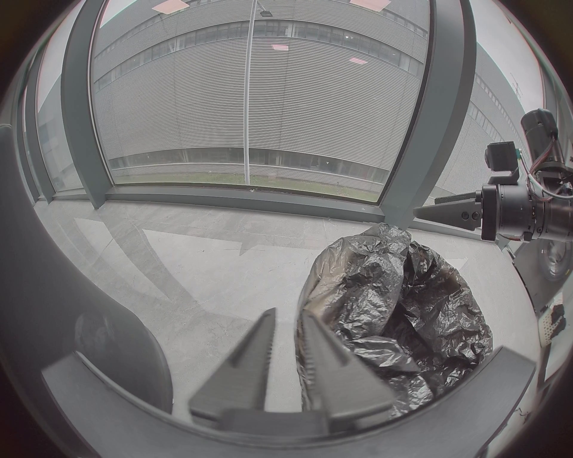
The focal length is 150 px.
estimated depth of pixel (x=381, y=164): 510 mm.
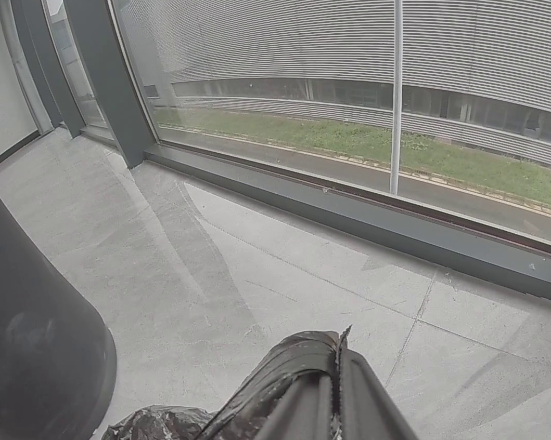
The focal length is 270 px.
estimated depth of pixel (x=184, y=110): 852 mm.
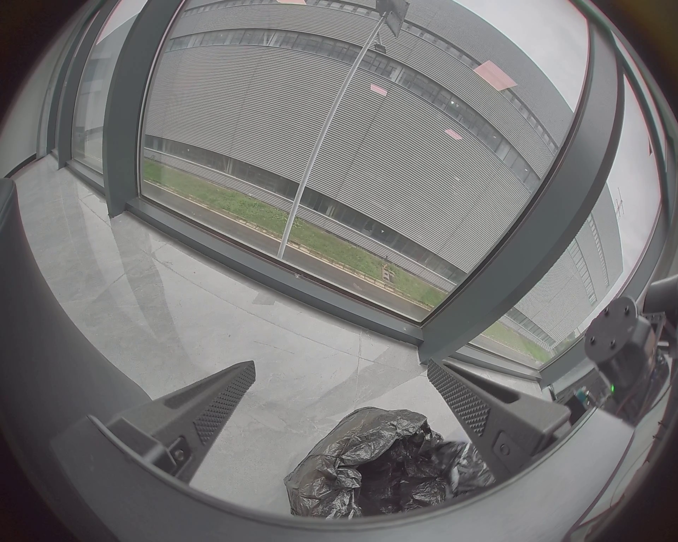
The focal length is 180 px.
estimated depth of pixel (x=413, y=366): 595 mm.
